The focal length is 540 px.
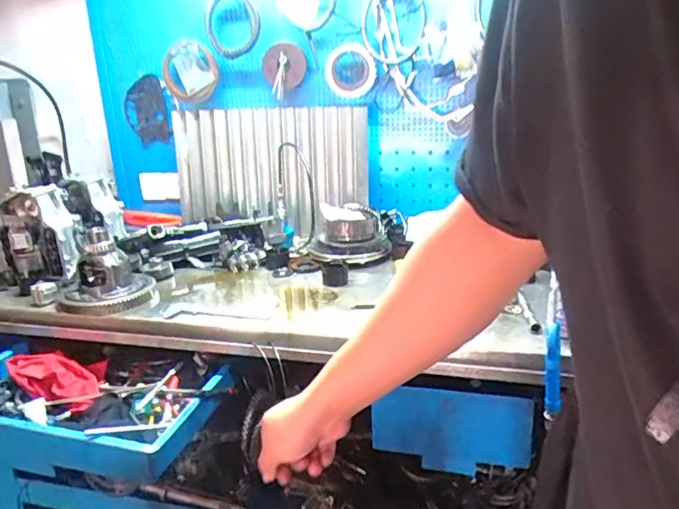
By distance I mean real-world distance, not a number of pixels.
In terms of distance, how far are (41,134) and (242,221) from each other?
2.419 ft

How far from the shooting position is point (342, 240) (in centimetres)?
140.9

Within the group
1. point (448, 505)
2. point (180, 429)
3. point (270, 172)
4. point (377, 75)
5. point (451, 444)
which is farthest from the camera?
point (270, 172)

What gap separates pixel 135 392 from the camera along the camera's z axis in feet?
3.48

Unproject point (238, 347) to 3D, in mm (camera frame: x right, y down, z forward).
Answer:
(-207, 190, 1112)

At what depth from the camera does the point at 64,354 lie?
118.3 cm

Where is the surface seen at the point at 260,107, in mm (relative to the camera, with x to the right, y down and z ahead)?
(-223, -418, 1540)

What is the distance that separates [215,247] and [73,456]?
0.69m

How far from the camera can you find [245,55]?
55.18 inches

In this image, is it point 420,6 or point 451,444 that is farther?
point 420,6

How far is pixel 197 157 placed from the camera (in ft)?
5.53

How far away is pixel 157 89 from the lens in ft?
5.14

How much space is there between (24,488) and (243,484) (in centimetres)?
54.7

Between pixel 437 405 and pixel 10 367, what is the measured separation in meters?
0.88

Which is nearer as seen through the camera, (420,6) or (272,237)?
(420,6)

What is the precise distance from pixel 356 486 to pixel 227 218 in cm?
82.8

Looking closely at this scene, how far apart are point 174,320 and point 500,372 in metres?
0.67

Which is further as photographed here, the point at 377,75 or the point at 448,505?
the point at 377,75

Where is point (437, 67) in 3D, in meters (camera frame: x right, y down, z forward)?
(0.244, -0.464, 1.347)

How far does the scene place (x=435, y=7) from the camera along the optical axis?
131.5 centimetres

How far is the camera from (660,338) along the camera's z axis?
8.56 inches

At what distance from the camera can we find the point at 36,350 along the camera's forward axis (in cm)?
118.9

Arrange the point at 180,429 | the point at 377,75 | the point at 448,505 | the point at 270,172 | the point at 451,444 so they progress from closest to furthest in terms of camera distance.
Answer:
the point at 180,429 → the point at 451,444 → the point at 448,505 → the point at 377,75 → the point at 270,172
